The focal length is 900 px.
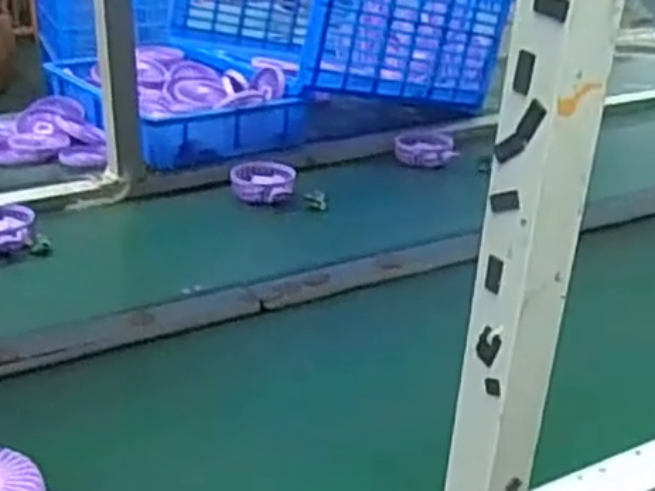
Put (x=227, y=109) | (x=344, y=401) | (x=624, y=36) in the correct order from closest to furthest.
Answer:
(x=344, y=401) → (x=227, y=109) → (x=624, y=36)

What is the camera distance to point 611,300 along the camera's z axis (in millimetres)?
1303

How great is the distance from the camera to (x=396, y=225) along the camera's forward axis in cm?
129.7

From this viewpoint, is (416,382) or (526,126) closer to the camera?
(526,126)

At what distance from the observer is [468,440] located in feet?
1.997

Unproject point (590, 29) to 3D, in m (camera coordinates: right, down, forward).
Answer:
(0.138, -0.113, 0.488)

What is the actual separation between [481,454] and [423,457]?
0.202 meters

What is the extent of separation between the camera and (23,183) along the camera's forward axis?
1.321 m

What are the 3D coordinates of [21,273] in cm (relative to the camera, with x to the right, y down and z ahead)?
(-36.9, 3.4, 106.5)

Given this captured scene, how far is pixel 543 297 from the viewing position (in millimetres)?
552

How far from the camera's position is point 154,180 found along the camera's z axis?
1355 millimetres

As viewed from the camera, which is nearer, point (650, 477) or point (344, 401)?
point (650, 477)

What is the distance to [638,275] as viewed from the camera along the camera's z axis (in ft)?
4.324

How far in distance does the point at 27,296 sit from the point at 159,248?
202 millimetres

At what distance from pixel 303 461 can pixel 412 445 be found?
100 millimetres

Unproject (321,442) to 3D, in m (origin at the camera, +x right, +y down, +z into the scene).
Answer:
(-0.005, 0.173, 0.784)

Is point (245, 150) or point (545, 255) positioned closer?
point (545, 255)

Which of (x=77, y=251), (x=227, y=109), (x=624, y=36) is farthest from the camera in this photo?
(x=624, y=36)

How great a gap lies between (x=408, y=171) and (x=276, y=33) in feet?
2.311

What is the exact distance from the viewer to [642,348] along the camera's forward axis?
1.235 meters

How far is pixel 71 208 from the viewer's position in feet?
4.111

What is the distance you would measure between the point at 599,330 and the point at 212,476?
0.723 meters

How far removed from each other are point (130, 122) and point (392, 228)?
0.413m
